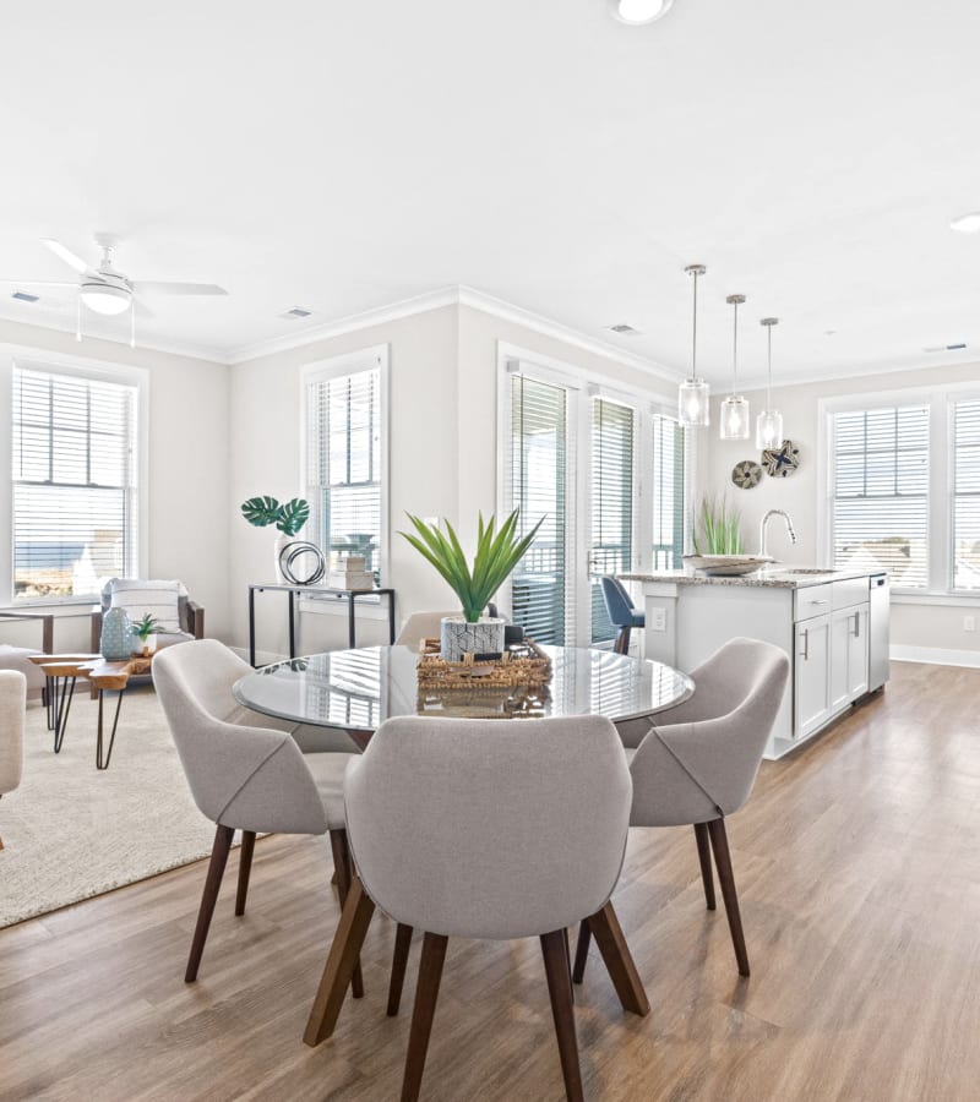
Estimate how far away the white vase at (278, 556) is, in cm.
598.0
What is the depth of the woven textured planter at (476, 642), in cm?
210.0
